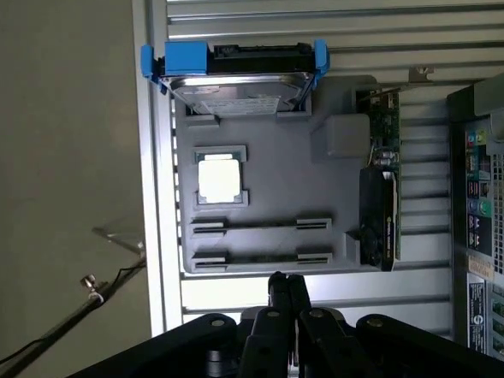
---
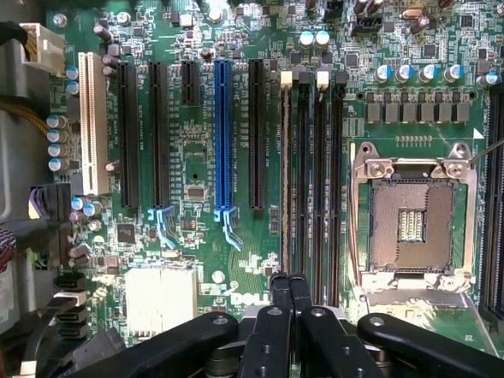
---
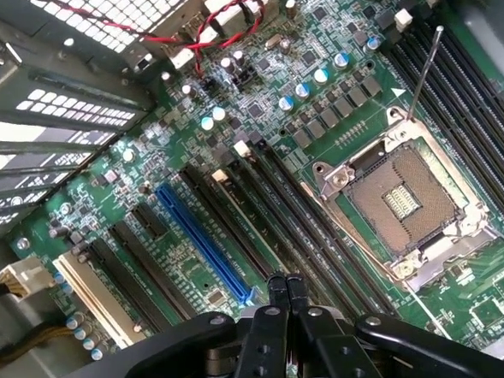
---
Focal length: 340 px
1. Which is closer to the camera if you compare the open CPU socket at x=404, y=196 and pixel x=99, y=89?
pixel x=99, y=89
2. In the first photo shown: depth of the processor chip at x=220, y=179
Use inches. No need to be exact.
14
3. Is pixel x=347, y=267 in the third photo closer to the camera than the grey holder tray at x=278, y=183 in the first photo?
yes
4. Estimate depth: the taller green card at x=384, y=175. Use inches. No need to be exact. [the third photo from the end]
12
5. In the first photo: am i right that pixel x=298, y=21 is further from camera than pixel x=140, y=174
no
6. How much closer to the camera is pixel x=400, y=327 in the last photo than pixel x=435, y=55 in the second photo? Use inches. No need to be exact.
4
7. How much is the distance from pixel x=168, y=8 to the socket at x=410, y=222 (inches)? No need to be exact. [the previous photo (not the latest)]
8
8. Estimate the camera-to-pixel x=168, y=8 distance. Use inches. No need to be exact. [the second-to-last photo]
8
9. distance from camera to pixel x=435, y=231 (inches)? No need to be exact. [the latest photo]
8
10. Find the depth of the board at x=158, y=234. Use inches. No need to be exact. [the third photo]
9
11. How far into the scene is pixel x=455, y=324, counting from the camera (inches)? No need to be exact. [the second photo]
8
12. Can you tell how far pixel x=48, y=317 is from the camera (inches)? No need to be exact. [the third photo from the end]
50
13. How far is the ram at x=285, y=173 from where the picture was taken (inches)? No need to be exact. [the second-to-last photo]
8
